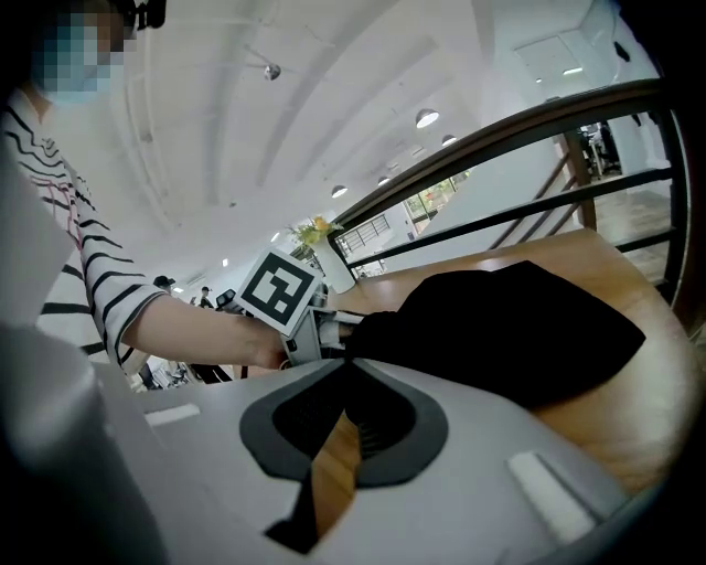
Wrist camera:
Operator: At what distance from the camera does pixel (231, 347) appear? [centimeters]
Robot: 17.1cm
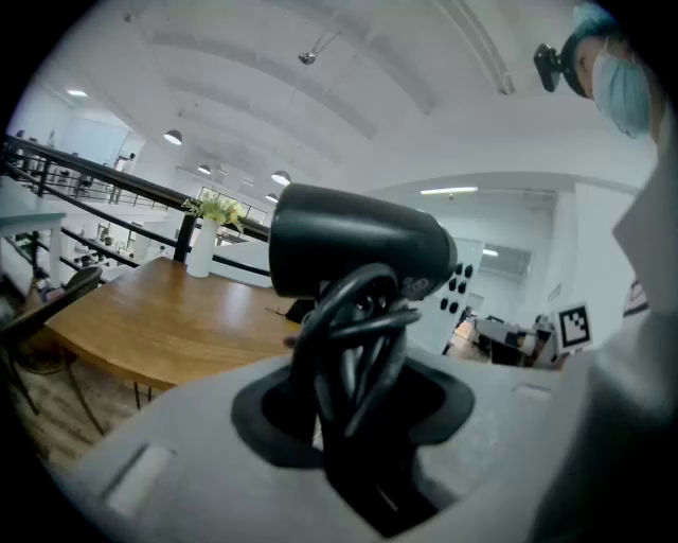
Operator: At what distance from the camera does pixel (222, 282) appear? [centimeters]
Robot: 61.6cm
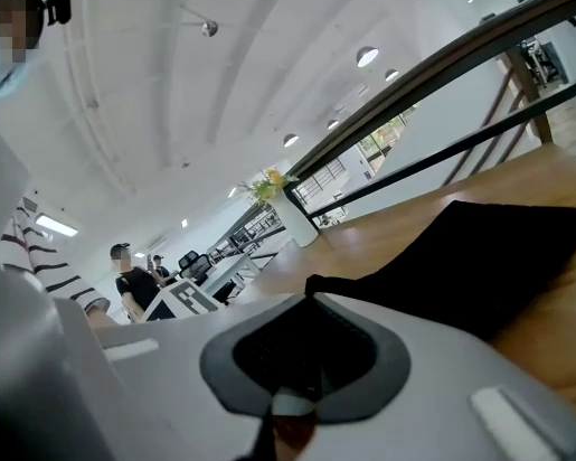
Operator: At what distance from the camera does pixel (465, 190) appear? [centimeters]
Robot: 25.0cm
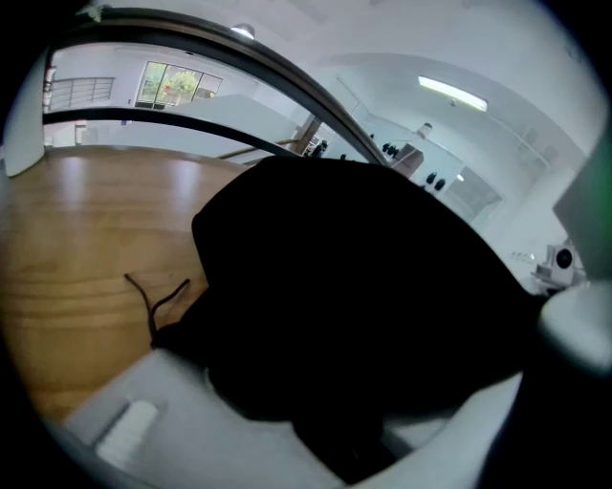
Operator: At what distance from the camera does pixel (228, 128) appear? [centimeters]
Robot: 29.7cm
